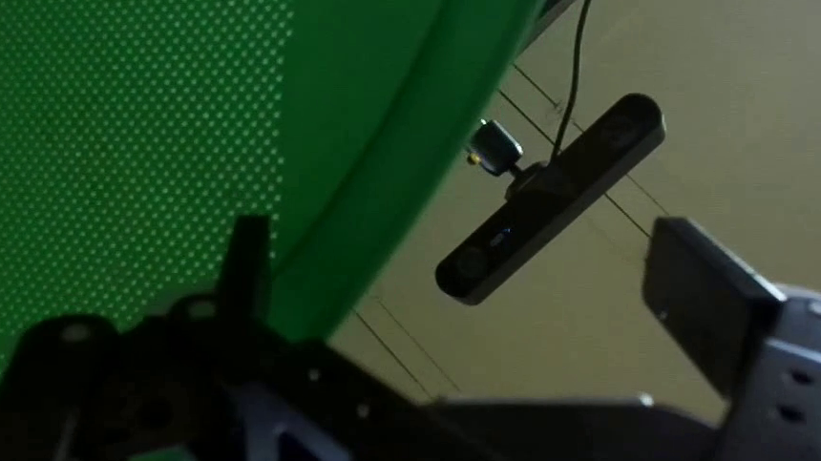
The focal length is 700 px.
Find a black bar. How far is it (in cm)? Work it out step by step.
Pixel: (551, 198)
Endpoints: (442, 290), (656, 102)
Span in the image = sqrt((656 - 442)^2 + (290 - 102)^2) = 285 px
Physical span ≈ 17.0 cm
Depth = focal length * physical span / span in the image = 700 * 17.0 / 285 = 41.8 cm
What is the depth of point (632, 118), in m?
0.417
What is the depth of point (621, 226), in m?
1.089
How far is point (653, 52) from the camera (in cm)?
109.5
